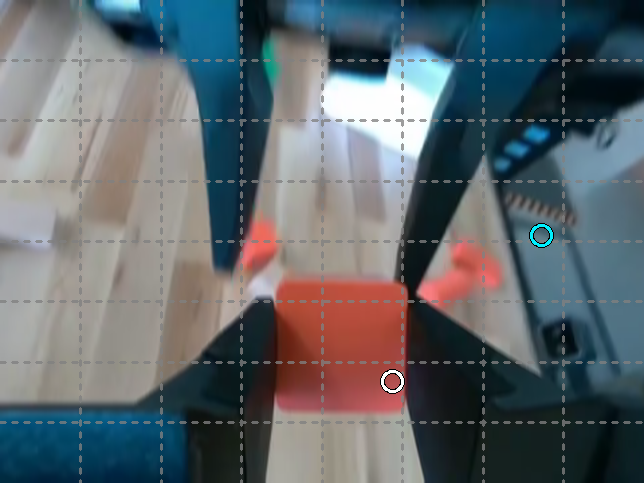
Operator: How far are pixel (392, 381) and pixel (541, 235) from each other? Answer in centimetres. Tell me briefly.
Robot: Around 247.4 cm.
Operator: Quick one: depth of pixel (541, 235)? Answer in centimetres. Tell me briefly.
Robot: Around 230.7 cm.
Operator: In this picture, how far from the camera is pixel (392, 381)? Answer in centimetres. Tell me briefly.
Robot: Looks like 10.0 cm.
